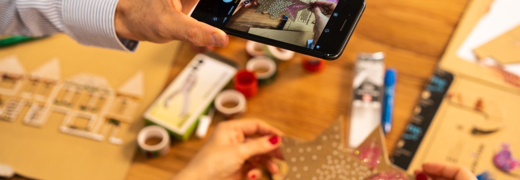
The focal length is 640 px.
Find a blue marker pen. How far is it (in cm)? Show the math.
Location: (388, 99)
Opposite edges: (385, 134), (391, 68)
Size in pixels = √((391 − 385)² + (134 − 68)²) = 66 px
Actual size ≈ 12.5 cm
Depth = focal length × actual size ÷ size in pixels = 640 × 12.5 ÷ 66 = 121.2 cm
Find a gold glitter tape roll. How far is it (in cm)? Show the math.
Location: (154, 148)
Opposite edges: (141, 129), (167, 153)
Size in pixels = √((167 − 141)² + (153 − 129)²) = 35 px
Actual size ≈ 6.5 cm
Depth = focal length × actual size ÷ size in pixels = 640 × 6.5 ÷ 35 = 118.9 cm
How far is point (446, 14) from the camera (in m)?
1.35
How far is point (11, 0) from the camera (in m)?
1.15
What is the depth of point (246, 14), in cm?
104.0
